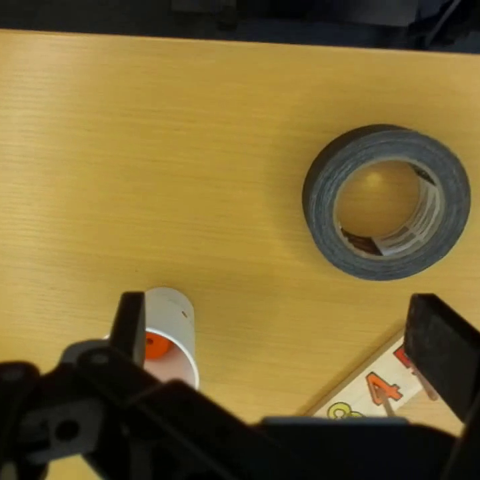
I'd like to know the width of the black tape roll. A rough figure will do.
Answer:
12 centimetres
The black tape roll and the numbered peg board: which is further from the camera?
Answer:
the numbered peg board
